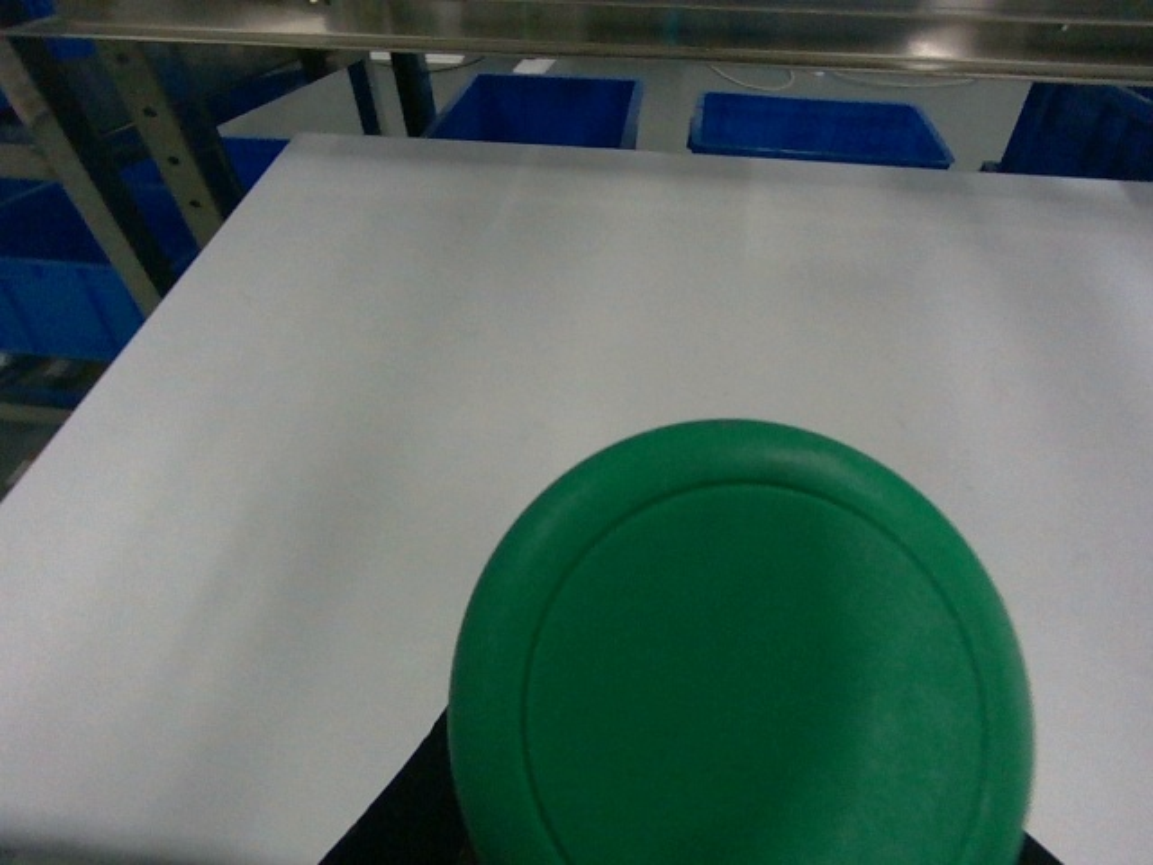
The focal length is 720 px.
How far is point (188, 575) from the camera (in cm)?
33.6
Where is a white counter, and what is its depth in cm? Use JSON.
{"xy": [363, 361], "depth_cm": 42.5}
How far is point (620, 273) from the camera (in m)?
0.47
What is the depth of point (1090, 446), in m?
0.38
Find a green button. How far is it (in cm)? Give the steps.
Position in the image: (743, 655)
Endpoints: (458, 642), (1018, 642)
Size in pixels = 1018 - 458 = 560 px
Actual size ≈ 5.6 cm
Distance = focal length · actual size / size in pixels = 720 · 5.6 / 560 = 7.2 cm
